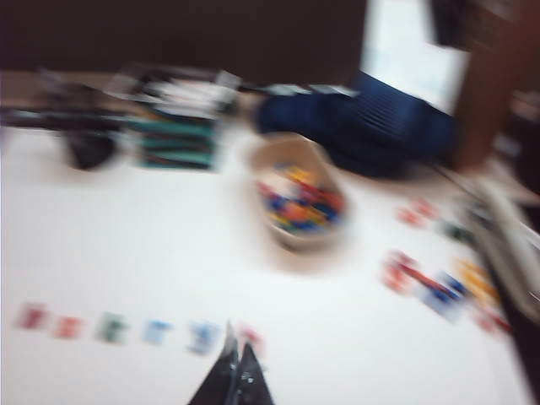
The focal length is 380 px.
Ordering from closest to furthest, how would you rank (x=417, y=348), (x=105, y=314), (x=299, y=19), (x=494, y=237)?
(x=417, y=348)
(x=105, y=314)
(x=494, y=237)
(x=299, y=19)

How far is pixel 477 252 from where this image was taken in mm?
483

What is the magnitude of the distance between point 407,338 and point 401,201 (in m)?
0.202

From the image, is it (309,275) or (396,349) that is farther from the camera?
(309,275)

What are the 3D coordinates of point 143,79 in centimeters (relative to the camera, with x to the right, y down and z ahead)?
(-21.9, -20.2, 64.0)

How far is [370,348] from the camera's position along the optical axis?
1.337 ft

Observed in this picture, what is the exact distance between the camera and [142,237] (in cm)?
51.7

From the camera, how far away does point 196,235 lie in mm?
515

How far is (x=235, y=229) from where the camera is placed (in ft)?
1.709

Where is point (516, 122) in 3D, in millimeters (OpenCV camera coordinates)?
(349, -113, 556)

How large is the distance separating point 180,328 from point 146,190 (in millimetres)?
234

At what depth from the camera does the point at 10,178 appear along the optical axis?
23.76 inches

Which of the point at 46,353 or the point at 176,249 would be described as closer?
the point at 46,353

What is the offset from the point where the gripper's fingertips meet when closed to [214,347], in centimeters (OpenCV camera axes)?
(-5.6, 12.0, 31.9)

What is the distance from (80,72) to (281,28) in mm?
391

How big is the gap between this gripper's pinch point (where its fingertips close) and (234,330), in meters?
0.349

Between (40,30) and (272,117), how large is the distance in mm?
442

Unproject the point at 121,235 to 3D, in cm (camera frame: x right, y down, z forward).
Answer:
(-20.6, 4.7, 51.9)

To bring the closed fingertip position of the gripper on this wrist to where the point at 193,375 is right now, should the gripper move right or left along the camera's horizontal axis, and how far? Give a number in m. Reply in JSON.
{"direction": "left", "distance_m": 0.074}

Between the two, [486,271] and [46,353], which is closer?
[46,353]

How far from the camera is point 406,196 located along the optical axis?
0.552 m

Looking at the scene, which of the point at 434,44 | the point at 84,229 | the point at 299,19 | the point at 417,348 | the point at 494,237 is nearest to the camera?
the point at 417,348

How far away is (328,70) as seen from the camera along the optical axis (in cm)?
69.2

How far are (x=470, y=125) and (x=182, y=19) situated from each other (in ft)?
1.577

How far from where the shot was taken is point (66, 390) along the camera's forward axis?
391mm

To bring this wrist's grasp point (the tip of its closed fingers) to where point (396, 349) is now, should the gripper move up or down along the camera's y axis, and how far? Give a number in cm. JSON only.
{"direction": "down", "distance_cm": 11.9}

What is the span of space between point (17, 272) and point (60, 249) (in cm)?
5.5
